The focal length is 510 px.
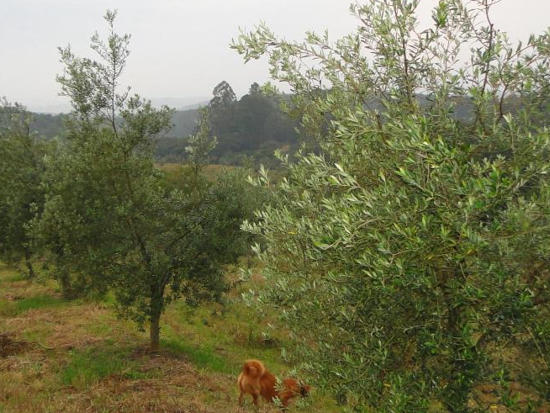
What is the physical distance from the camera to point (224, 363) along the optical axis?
61.8 ft

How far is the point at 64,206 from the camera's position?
16261mm

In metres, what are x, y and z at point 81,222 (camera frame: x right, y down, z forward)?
(-6.25, 0.51, 16.23)

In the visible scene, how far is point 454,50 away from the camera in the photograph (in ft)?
27.1

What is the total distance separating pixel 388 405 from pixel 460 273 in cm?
189

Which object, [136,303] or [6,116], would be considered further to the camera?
[6,116]

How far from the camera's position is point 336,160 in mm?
8175

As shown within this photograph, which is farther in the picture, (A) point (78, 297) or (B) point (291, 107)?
(A) point (78, 297)

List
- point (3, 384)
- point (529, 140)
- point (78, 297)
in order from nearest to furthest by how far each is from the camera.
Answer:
point (529, 140) < point (3, 384) < point (78, 297)

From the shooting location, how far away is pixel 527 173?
6.78 meters

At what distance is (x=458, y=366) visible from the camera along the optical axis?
6.48 meters

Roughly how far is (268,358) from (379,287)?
15440mm

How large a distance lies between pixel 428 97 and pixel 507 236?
2.73 meters

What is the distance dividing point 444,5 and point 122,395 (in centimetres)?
1273

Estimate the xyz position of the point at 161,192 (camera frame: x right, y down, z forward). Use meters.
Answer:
(-3.82, -0.49, 17.08)

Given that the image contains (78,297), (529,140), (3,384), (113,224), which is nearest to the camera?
(529,140)

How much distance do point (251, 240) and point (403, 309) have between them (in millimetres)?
14013

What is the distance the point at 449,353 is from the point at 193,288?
1221 cm

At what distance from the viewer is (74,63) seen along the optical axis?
16163mm

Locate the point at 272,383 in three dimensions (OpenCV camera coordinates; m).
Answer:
(-0.10, 5.00, 14.65)

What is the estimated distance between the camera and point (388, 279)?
614 centimetres

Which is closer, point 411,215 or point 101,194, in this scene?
point 411,215

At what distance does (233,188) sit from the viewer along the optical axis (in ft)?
58.1
